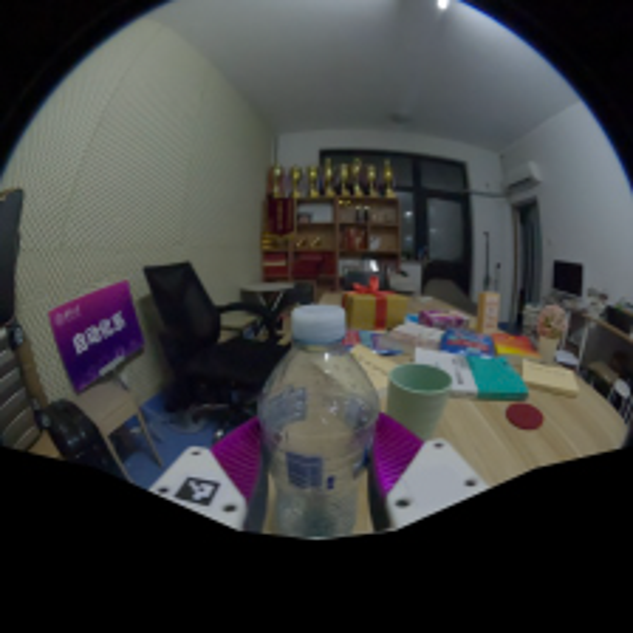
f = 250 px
Along the viewing direction, how far away is the green cup near (419, 397)? (Unit: centimeters) 24 cm.
How far away from the viewer does the cluttered worktop near (484, 436) sit? (Unit: centimeters) 27 cm.
How far is the green cup near (419, 397) away from the cluttered worktop near (484, 436)? (Unit: centimeters) 18 cm.
Would you say the surface at (456, 216) or the surface at (173, 422) is farther from the camera? The surface at (456, 216).
Find the depth of the surface at (337, 125). (Unit: centimeters) 286 cm.
For the surface at (154, 298) and the surface at (320, 272), whose distance to the camera is larger? The surface at (320, 272).
Estimate the distance between the camera and the surface at (284, 292). (Unit: centimeters) 298 cm.
